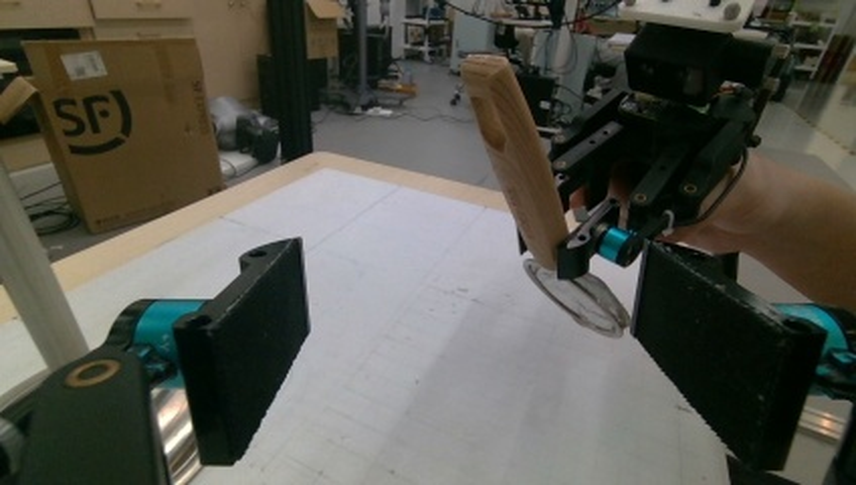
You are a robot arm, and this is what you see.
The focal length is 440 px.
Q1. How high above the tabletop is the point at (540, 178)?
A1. 18.5 centimeters.

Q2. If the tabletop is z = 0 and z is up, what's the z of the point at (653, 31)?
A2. 23.5 centimeters.

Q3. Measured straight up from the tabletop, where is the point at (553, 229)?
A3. 15.8 centimeters.

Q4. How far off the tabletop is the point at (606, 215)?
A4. 15.4 centimeters.

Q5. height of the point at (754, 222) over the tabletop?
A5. 14.0 centimeters.

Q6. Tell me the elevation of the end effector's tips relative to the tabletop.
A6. 17.9 centimeters.

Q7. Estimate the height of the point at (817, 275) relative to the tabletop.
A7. 10.7 centimeters.

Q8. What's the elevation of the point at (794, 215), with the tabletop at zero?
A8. 14.6 centimeters.

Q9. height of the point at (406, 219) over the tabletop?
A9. 0.0 centimeters.

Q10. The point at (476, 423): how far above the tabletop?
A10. 0.0 centimeters.

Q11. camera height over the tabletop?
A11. 23.9 centimeters.

